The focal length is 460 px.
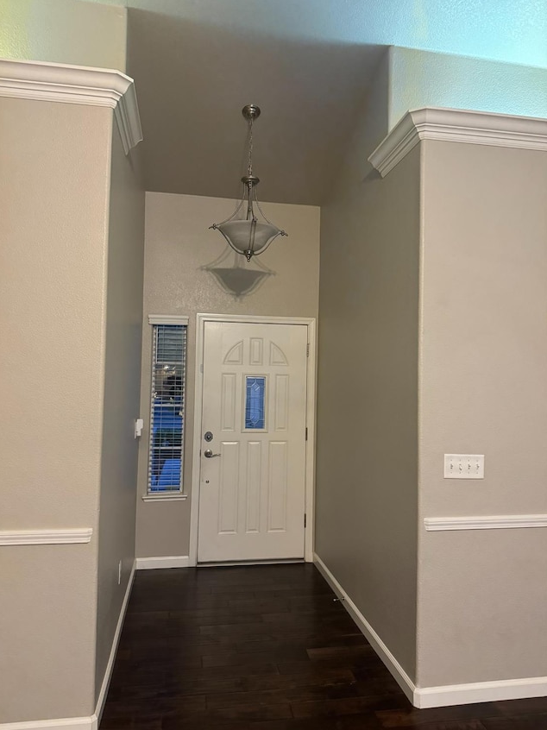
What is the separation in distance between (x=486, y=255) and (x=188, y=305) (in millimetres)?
2238

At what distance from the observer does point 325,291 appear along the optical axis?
371cm

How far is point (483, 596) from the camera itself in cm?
217

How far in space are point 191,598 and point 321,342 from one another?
2.11 metres

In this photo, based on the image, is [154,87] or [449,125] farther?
[154,87]

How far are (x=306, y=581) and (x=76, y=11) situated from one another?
3730 millimetres

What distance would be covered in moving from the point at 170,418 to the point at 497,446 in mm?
2374

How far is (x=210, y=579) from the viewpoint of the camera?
3.40 m

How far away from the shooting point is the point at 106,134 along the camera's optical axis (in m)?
1.96

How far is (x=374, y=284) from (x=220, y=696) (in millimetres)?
2259

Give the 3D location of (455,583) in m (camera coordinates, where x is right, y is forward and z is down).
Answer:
(0.85, 2.15, 1.02)

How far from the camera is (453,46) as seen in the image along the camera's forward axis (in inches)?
99.7

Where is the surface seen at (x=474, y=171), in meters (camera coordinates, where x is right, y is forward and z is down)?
(0.96, 2.21, -0.93)

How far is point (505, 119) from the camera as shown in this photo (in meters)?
2.15

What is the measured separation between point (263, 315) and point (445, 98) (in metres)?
1.91

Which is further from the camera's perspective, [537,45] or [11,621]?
[537,45]

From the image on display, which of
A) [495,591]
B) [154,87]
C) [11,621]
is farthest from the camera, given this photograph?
[154,87]

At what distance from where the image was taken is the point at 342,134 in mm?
3150

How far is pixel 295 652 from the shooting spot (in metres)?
2.50

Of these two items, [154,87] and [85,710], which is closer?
[85,710]

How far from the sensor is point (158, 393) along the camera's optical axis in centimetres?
363

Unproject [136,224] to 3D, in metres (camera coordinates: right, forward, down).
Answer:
(-0.92, 3.12, -0.95)

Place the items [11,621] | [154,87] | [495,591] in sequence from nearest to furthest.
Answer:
[11,621] < [495,591] < [154,87]
